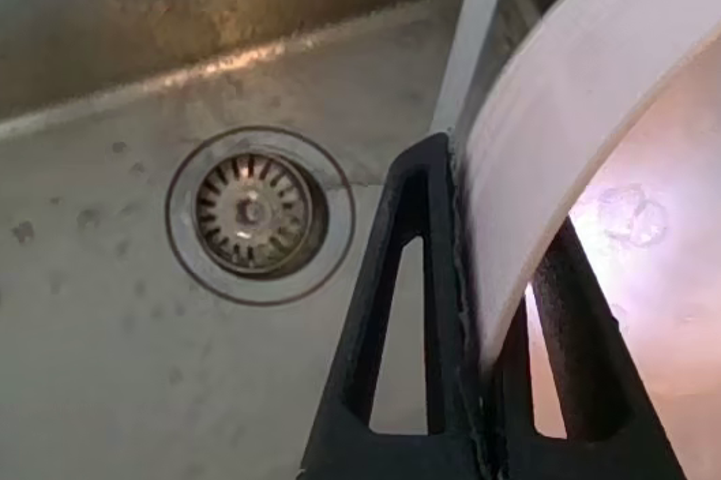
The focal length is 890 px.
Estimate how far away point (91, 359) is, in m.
0.527
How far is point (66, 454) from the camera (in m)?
0.505
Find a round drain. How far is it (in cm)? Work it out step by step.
Location: (262, 207)
Opposite edges: (168, 216), (353, 216)
Size in the image = 353 - 168 = 185 px
Actual size ~ 11.9 cm
Distance = focal length * actual size / size in the image = 890 * 11.9 / 185 = 57.2 cm
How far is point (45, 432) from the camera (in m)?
0.508
